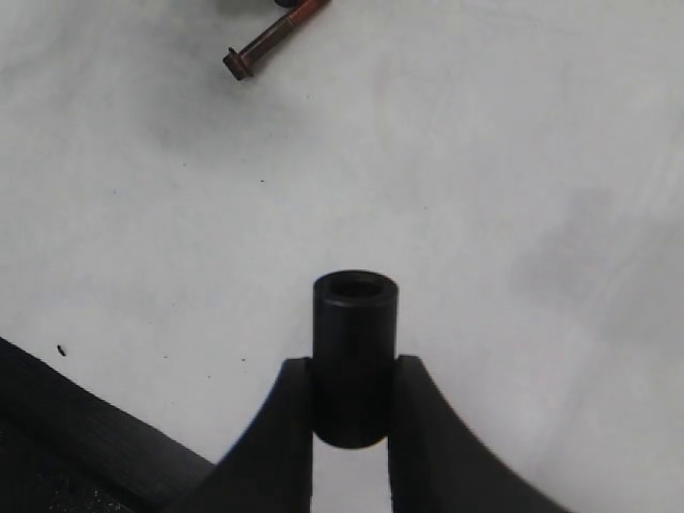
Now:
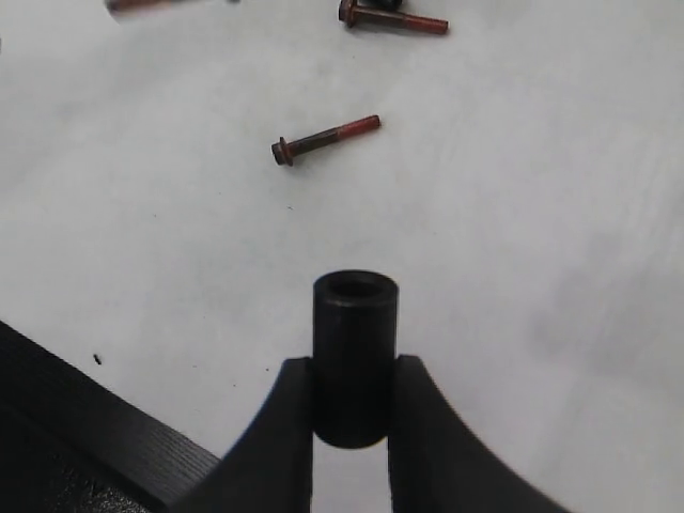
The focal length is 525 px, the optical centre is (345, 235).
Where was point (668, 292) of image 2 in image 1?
out of view
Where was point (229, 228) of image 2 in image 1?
[192, 204]
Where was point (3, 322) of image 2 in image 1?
out of view
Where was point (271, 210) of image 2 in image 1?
[239, 182]
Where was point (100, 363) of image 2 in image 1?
[65, 355]
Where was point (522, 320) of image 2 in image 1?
[520, 298]
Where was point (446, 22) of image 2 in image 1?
out of view
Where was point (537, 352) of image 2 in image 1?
[537, 333]
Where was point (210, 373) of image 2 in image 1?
[183, 365]
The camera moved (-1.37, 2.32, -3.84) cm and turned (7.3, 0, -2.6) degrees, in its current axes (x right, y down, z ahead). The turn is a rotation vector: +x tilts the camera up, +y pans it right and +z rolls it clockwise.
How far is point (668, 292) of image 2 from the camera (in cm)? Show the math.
Match in image 1: out of view, so can't triangulate
Depth by eye ≈ 30.6 cm
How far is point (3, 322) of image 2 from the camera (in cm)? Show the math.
Match in image 1: out of view, so can't triangulate
Depth by eye ≈ 38.3 cm
